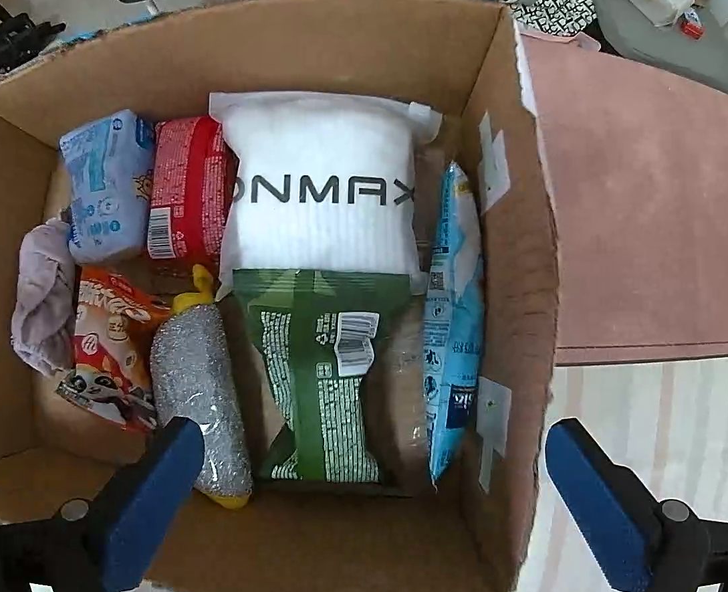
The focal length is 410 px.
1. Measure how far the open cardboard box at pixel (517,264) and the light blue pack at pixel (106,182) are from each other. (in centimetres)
Measured in 3D, the distance from the open cardboard box at pixel (517,264) to the light blue pack at pixel (106,182) is 22.9 centimetres.
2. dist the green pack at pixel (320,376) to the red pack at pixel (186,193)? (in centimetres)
The real-world distance between the green pack at pixel (320,376) and the red pack at pixel (186,193) is approximately 12.9 centimetres.
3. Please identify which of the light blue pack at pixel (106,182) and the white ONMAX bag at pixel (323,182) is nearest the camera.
Weighing the light blue pack at pixel (106,182) against the white ONMAX bag at pixel (323,182) for camera distance, the nearer is the white ONMAX bag.
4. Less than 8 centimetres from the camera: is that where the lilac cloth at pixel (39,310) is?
Nope.
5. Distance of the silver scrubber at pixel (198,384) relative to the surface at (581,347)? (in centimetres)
Going straight from the surface at (581,347) to the silver scrubber at pixel (198,384) covers 22.8 centimetres.
